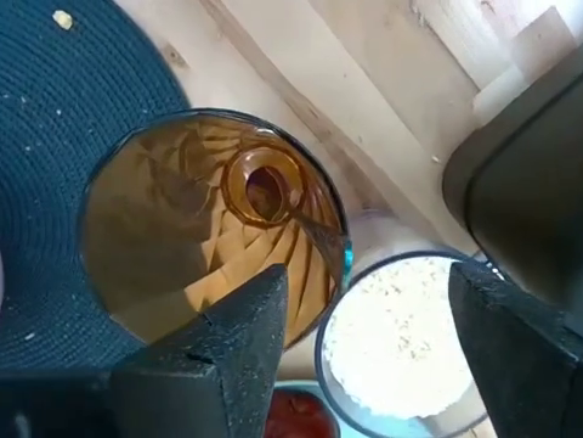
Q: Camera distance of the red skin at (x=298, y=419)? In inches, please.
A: 11.0
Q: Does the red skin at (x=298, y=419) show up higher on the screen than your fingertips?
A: no
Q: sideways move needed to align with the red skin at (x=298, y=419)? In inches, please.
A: left: 1.6
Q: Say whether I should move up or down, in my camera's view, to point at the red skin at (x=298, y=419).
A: down
